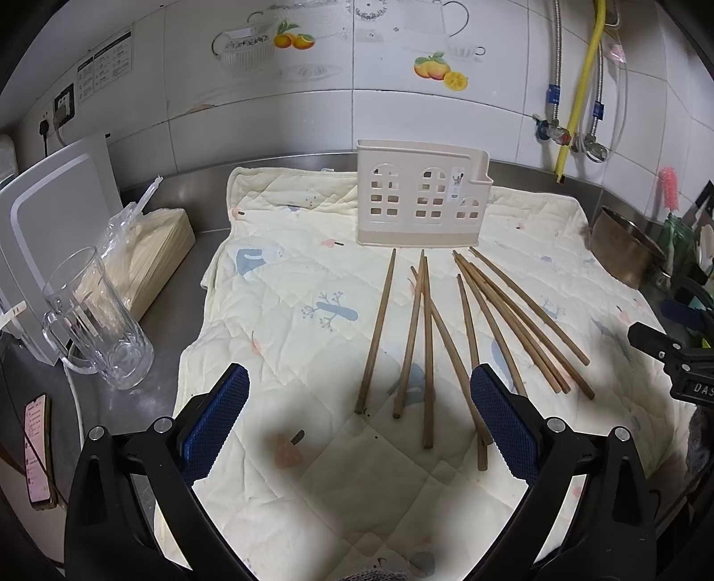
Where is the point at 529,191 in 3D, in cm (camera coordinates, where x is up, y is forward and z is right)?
(20.0, 46.6, 35.0)

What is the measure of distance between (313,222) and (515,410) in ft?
1.320

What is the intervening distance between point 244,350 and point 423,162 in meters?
0.294

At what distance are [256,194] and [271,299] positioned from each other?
21.0cm

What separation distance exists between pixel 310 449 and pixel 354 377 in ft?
0.244

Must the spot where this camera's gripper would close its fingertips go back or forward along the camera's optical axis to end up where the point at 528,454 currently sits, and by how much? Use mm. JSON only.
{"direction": "back", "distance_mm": 74}

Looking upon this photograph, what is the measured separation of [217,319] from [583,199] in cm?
77.2

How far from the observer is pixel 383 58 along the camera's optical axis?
12.73 inches

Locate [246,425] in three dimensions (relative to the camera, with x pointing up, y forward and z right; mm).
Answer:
(-109, 186, -90)

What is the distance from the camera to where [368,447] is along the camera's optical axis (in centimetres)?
17.9

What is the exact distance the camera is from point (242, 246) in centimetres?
36.2

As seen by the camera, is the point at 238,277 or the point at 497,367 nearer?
the point at 497,367

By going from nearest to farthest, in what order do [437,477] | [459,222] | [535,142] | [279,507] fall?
[279,507] → [437,477] → [459,222] → [535,142]

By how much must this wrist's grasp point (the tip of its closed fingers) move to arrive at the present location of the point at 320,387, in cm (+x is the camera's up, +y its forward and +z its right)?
(-4.8, 8.9, -3.3)

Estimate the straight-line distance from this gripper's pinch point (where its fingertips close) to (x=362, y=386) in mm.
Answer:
101

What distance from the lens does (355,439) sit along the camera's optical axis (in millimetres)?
184

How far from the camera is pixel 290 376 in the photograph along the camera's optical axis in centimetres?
22.5

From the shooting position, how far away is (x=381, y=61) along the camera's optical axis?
1.075 feet

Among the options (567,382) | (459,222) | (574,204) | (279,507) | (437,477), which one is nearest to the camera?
(279,507)

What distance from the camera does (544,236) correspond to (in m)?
0.445

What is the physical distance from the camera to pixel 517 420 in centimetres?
6.7

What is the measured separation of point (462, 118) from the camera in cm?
39.6

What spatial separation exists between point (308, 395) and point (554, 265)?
0.414 meters

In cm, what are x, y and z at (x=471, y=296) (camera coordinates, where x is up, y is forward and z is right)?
(-1.0, 30.8, 13.3)

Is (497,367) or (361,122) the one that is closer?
(497,367)

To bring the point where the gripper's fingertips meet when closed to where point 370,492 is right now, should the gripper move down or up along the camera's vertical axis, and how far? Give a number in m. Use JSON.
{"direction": "down", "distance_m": 0.106}
